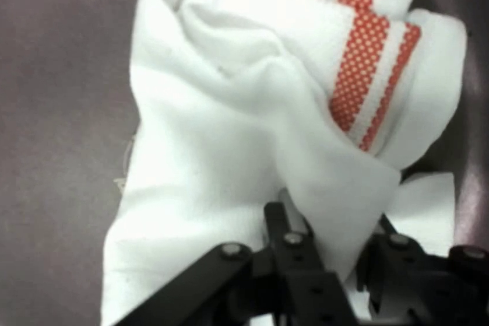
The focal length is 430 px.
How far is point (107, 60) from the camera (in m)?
0.17
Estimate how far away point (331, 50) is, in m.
0.14
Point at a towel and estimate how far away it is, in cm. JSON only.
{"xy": [295, 77], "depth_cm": 13.5}
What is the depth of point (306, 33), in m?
0.14
